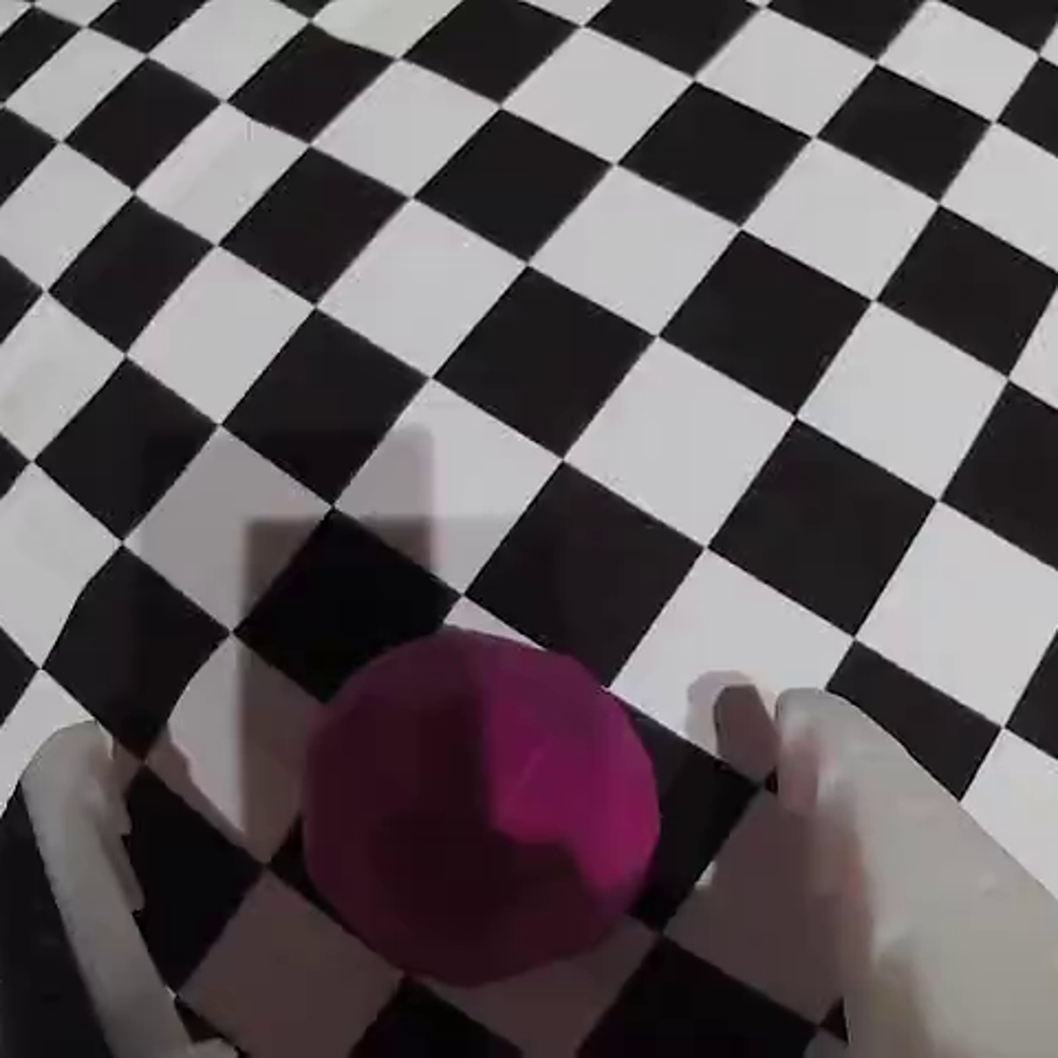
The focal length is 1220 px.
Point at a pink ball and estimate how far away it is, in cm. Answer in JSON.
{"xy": [483, 794], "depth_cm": 9.7}
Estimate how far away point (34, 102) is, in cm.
16.6
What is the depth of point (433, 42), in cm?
16.9
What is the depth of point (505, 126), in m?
0.16
